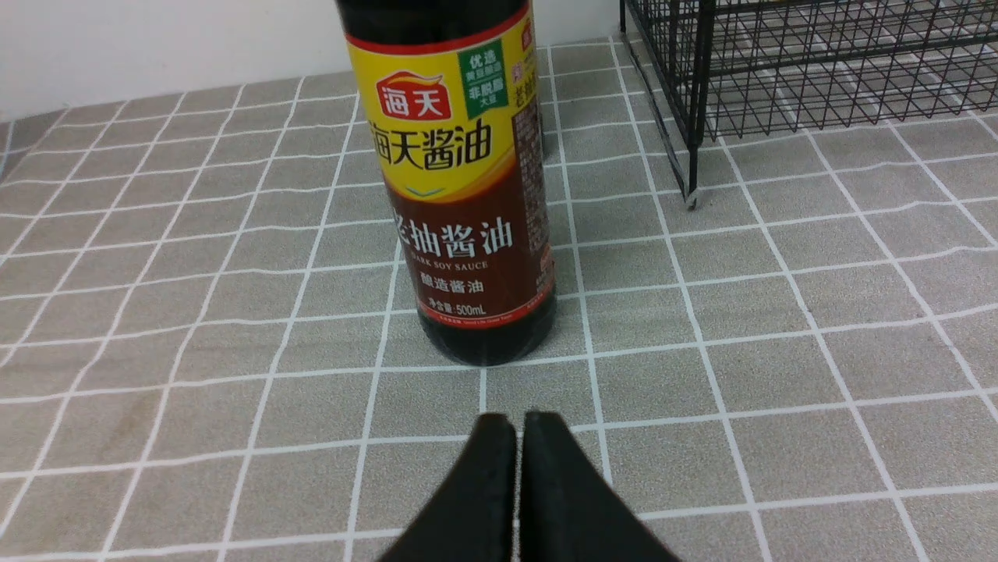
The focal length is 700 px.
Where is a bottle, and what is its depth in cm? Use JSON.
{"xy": [441, 51], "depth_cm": 21.1}
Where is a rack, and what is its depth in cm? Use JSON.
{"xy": [764, 67], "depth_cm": 47.2}
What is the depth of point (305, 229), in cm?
40.4
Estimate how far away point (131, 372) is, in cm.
33.0
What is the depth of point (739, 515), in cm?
24.6
